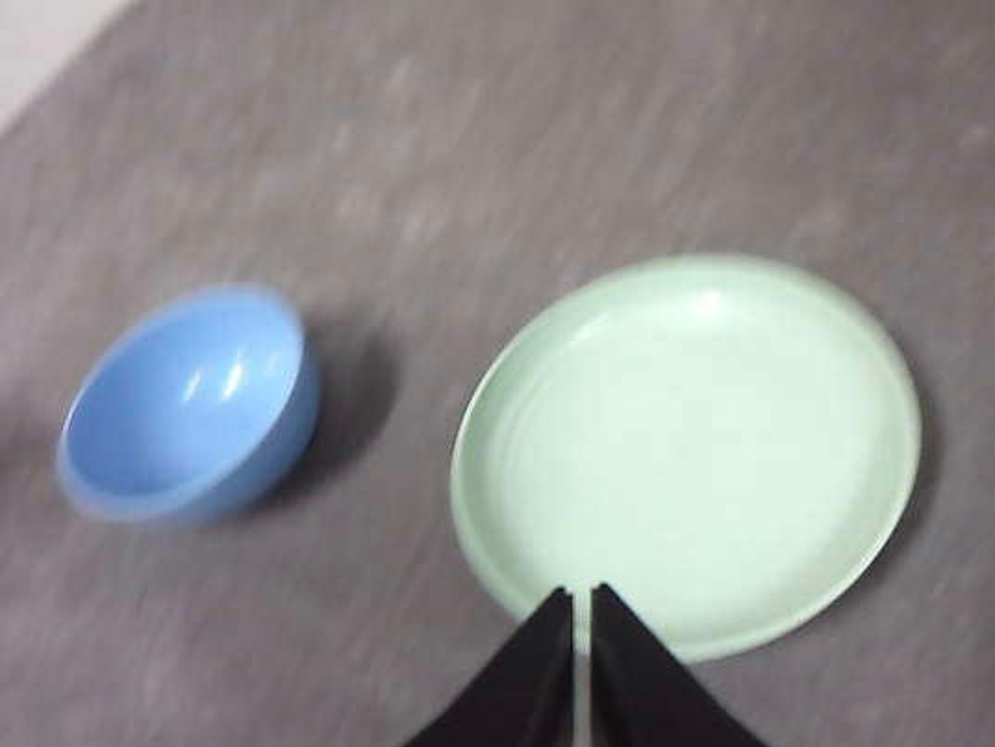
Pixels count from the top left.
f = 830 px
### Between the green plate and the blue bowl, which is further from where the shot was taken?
the blue bowl

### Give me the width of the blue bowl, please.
132 millimeters

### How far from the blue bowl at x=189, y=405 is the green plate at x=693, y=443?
289 millimeters

